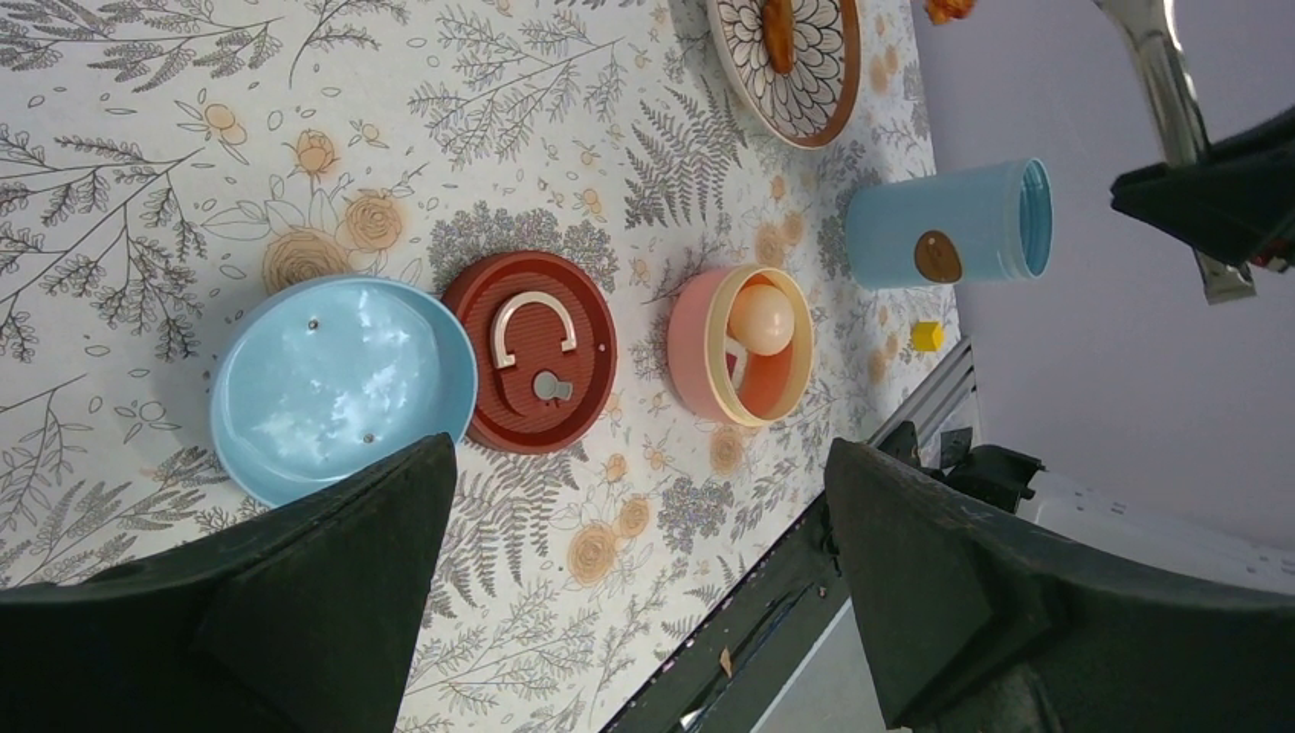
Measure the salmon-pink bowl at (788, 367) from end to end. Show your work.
Physical size ≈ 10.7 cm
Edge pixels: (740, 266), (740, 423)
Size in the image = 423 - 266 = 157 px
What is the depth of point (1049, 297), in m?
0.796
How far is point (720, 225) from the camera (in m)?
0.508
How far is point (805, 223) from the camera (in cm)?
59.3
